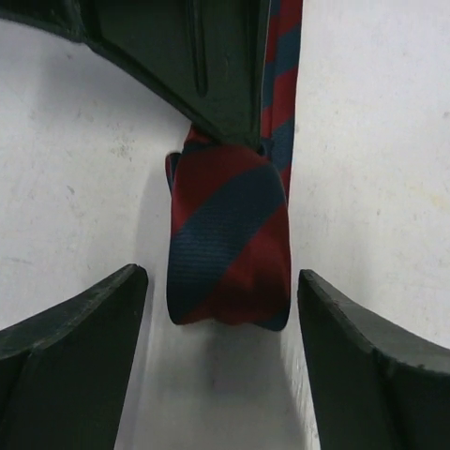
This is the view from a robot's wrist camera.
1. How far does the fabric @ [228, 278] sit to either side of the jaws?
4 mm right.
